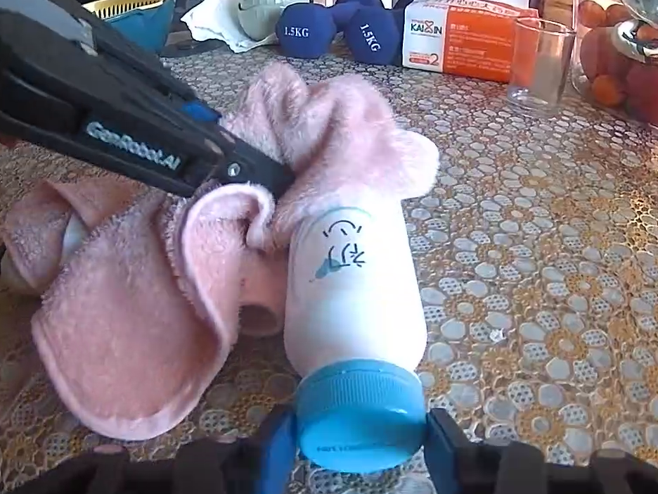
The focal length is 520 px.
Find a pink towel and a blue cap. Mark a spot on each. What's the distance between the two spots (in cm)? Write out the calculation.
Pink towel: at (162, 308), depth ≈ 19.2 cm
Blue cap: at (358, 414), depth ≈ 12.9 cm
Offset in the image plane ≈ 8.0 cm
Depth offset = 19.2 − 12.9 = 6.3 cm
Distance = √(offset in the image plane² + depth offset²) = √(8.0² + 6.3²) = 10.2 cm
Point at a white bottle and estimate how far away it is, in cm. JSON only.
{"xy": [349, 280], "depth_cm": 15.9}
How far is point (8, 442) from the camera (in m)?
0.173
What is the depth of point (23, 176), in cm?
34.2
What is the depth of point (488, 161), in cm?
34.8
